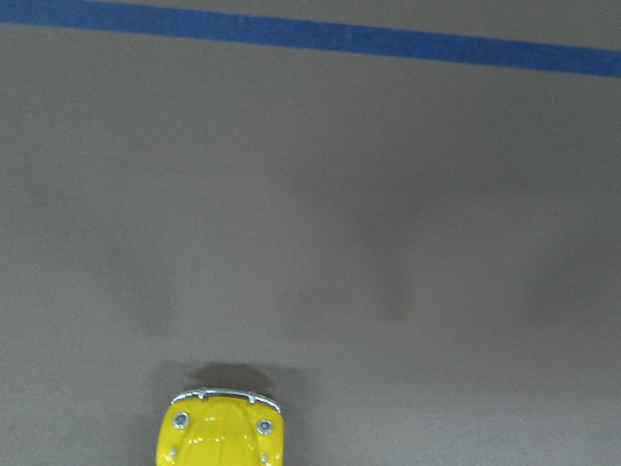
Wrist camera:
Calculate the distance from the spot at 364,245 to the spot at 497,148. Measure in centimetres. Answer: 6.6
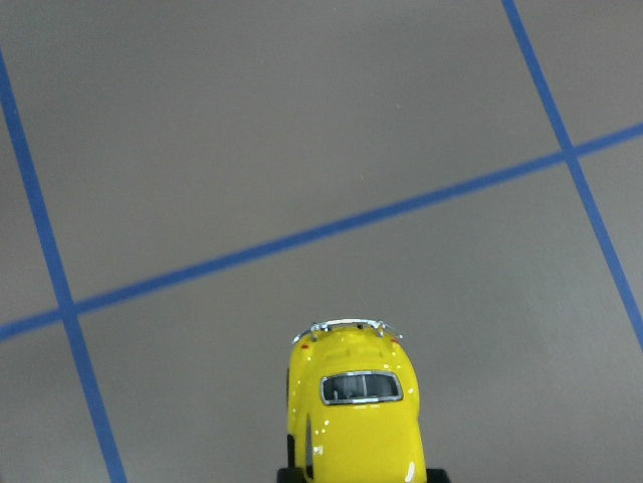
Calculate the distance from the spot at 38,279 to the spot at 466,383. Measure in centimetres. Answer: 31.8
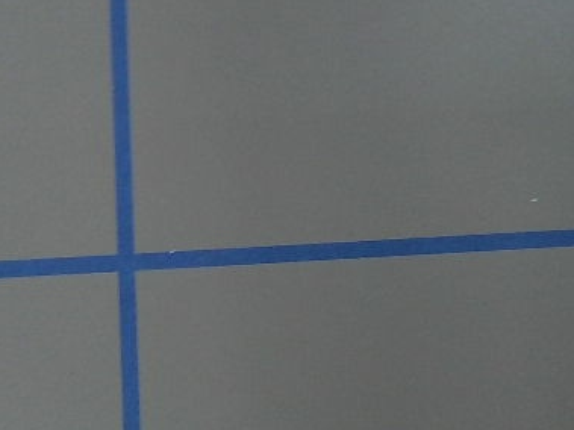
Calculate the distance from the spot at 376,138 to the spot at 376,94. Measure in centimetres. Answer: 2.5
